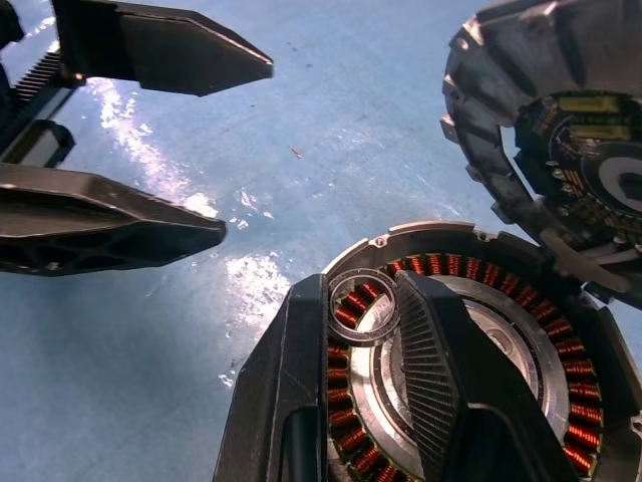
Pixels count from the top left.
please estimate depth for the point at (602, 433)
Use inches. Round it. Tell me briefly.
Looking through the camera, the point at (602, 433) is about 4 inches away.
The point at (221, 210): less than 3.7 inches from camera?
Nope
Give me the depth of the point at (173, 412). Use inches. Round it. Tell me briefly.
From the lens, the point at (173, 412) is about 5 inches away.
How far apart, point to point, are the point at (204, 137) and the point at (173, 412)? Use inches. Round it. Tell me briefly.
Measured point to point, the point at (204, 137) and the point at (173, 412) are 5 inches apart.
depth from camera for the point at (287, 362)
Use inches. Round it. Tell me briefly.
From the lens, the point at (287, 362) is about 3 inches away.
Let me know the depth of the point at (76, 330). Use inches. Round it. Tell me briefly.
The range from the camera to the point at (76, 330) is 6 inches.
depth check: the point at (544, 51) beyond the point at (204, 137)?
Nope
